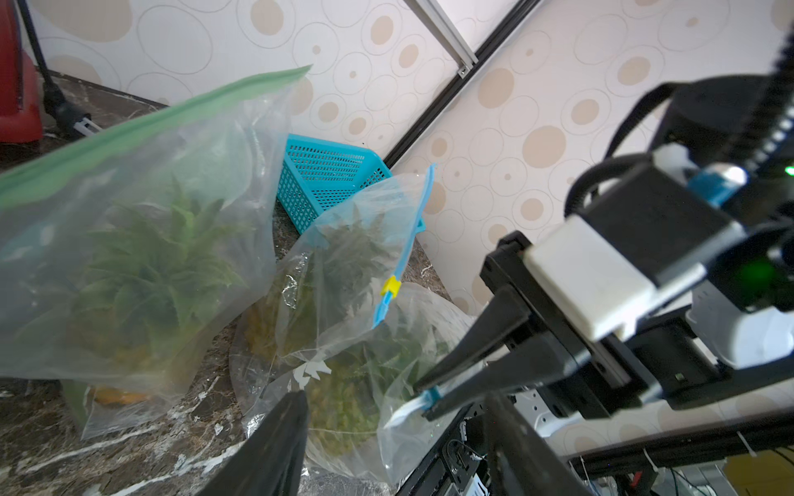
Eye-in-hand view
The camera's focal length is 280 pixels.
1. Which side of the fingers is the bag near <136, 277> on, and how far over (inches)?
left by 6.7 in
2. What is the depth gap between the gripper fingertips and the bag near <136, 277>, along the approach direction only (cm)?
about 9.4 cm
